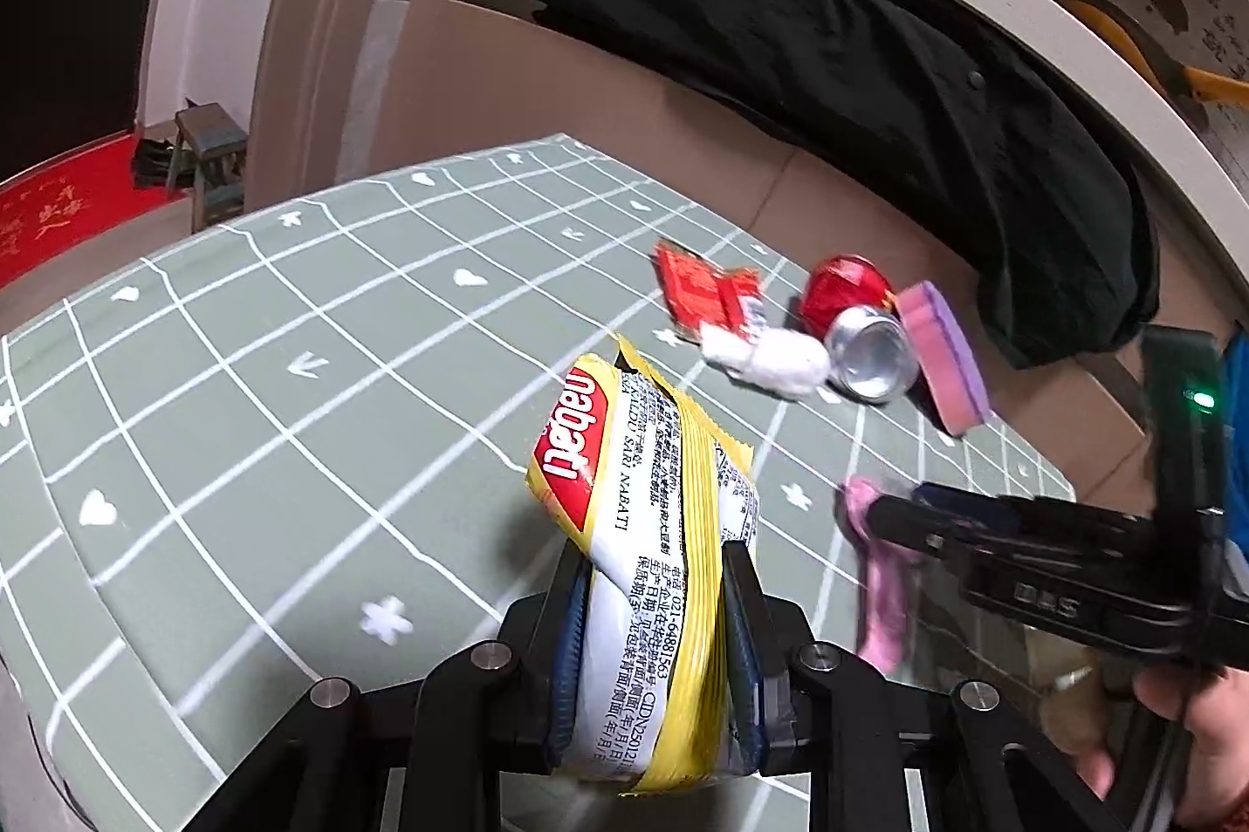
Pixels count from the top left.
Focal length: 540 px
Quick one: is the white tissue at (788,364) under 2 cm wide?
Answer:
Nope
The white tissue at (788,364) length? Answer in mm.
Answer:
73
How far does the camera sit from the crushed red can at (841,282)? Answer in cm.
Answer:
33.9
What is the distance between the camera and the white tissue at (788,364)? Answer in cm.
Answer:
26.9
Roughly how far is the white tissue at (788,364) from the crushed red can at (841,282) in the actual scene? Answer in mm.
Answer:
111
